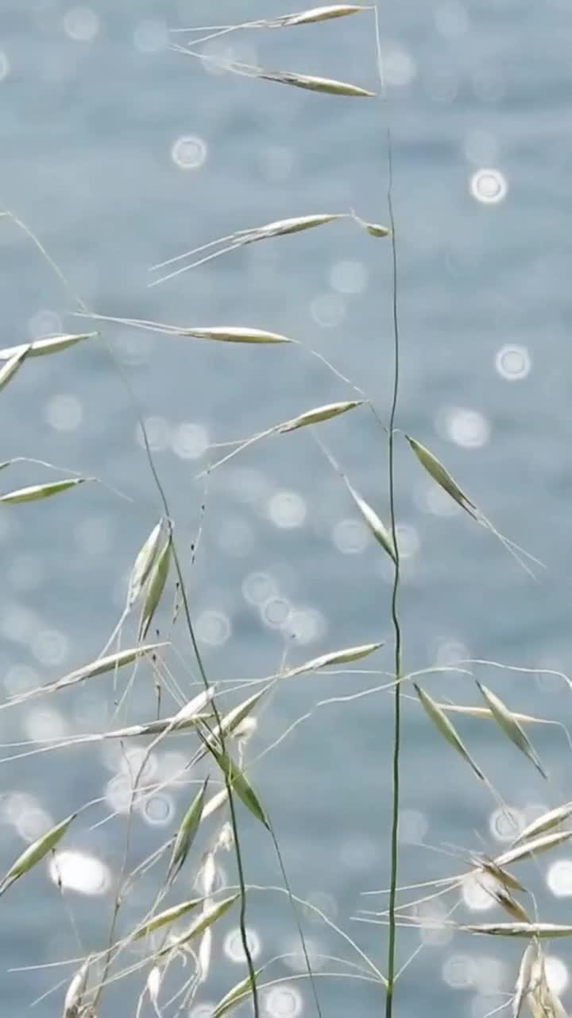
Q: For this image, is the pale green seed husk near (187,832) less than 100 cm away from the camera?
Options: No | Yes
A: Yes
